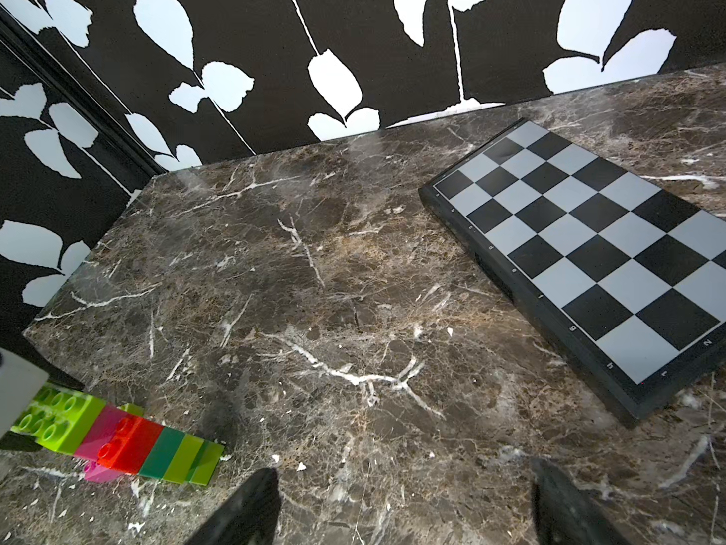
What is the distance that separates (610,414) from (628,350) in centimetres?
4.4

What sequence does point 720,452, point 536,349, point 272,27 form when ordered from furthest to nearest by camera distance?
point 272,27 > point 536,349 > point 720,452

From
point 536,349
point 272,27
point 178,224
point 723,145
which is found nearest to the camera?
point 536,349

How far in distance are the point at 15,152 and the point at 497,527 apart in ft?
3.01

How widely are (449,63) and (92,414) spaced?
0.52m

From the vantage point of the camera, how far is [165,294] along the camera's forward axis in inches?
20.49

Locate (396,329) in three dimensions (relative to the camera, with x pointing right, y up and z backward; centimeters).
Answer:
(3.4, -5.1, -31.6)

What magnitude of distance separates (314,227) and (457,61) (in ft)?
0.96

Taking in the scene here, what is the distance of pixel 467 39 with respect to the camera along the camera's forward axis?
0.44 meters

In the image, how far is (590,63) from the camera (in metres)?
0.41

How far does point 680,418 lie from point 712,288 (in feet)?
0.27

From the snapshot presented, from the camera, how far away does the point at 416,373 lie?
283 mm

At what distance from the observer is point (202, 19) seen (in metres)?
0.56

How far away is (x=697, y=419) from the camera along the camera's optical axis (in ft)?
0.59

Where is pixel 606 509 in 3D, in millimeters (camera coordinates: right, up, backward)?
(147, -133, -178)

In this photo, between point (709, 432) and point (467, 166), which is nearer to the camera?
point (709, 432)

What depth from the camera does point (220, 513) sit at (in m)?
0.08

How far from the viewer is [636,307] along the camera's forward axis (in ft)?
0.68

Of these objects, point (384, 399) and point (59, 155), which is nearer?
point (384, 399)

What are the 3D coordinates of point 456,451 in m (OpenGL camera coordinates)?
(0.069, -0.123, -0.233)

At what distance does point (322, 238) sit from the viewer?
0.45 meters

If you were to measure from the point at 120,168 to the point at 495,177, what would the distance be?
2.691 feet

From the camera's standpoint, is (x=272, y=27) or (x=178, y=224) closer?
(x=272, y=27)
